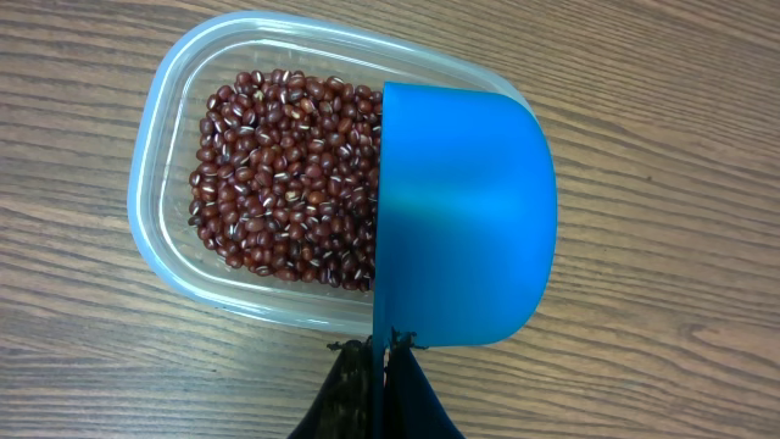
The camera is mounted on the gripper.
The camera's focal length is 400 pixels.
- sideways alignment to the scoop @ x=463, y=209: 22 millimeters to the right
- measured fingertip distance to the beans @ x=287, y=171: 101 millimeters
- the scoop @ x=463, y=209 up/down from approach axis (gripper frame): 27 millimeters up
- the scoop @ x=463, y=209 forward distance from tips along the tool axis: 31 millimeters
